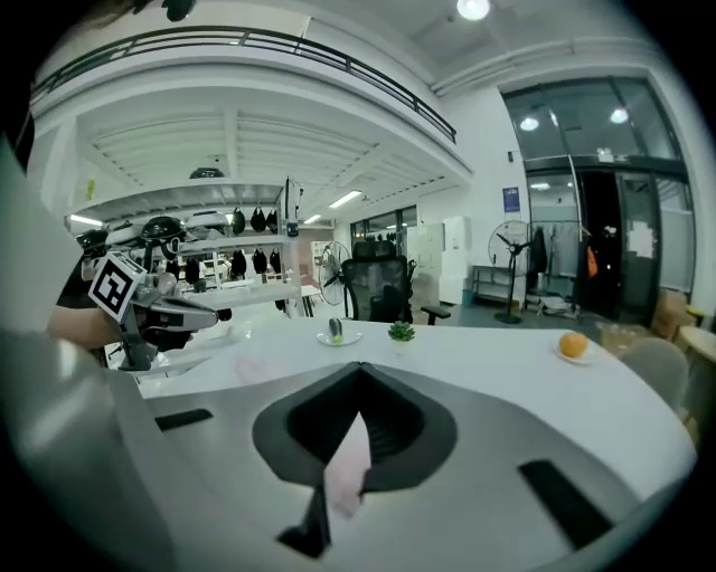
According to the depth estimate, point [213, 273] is 14.3 feet from the camera.
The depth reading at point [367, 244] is 4.2 feet.
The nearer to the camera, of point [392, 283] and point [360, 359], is point [360, 359].
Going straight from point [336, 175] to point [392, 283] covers 9.1 feet.
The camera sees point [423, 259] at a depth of 11.2 feet.
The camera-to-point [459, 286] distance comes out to 9.2 feet.
